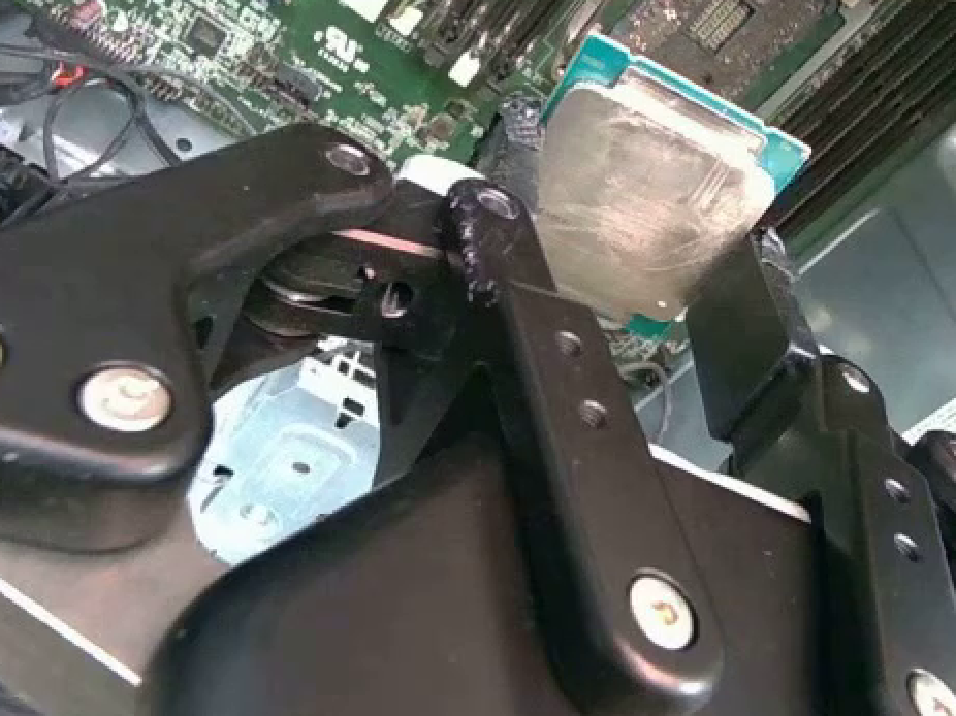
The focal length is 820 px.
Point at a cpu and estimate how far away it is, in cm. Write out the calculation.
Position in the image: (645, 203)
Edges: (541, 139), (731, 244)
Apparent size = √((731 - 541)² + (244 - 139)²) = 217 px
Physical size ≈ 4.0 cm
Distance from the camera = focal length × physical size / apparent size = 820 × 4.0 / 217 = 15.1 cm
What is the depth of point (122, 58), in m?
0.280
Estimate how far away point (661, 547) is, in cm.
6.8
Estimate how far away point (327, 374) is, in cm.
26.6
